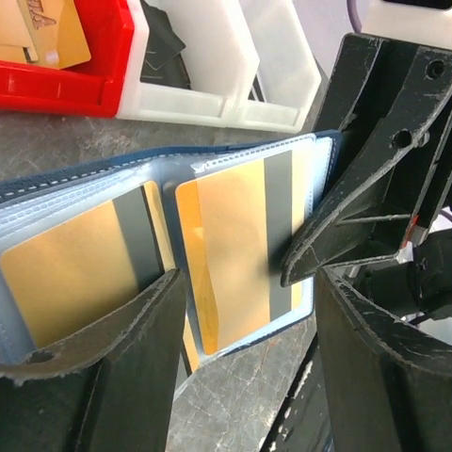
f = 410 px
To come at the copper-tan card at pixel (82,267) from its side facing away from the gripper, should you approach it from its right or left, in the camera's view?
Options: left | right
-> left
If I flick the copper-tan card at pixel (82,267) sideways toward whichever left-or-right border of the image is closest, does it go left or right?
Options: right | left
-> left
